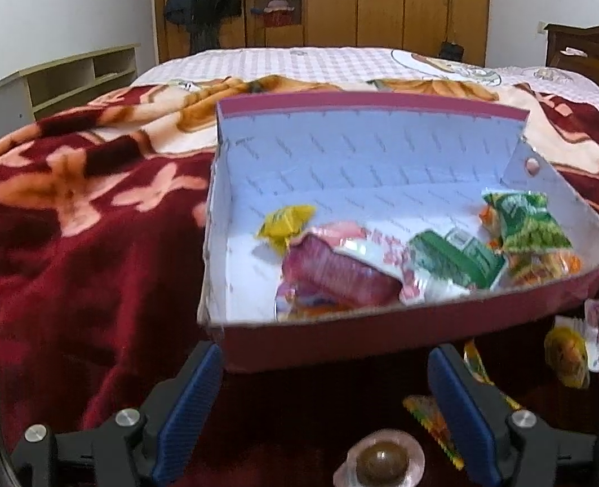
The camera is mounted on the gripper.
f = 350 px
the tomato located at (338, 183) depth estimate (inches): not in view
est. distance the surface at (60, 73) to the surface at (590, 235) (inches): 70
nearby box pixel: (394, 333)
